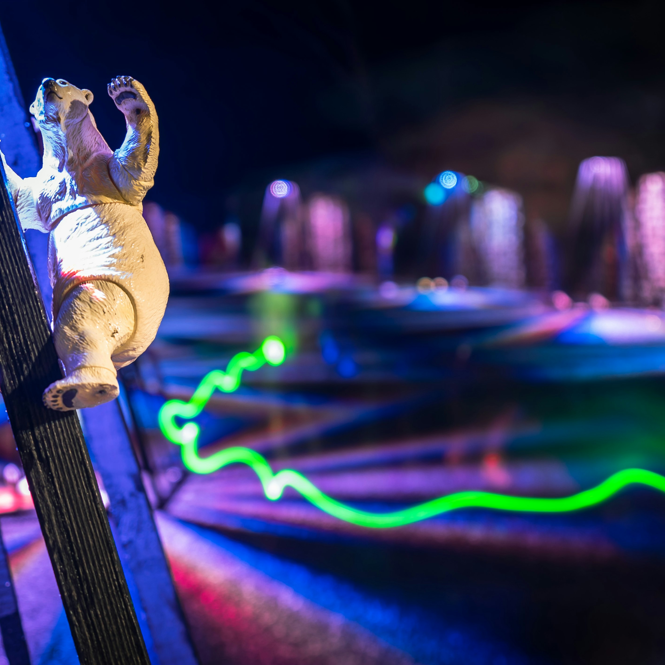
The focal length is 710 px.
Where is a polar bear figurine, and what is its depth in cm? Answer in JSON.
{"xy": [96, 235], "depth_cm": 21.4}
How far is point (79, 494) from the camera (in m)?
0.214
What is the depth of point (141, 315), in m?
0.218
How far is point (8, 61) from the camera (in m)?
0.240
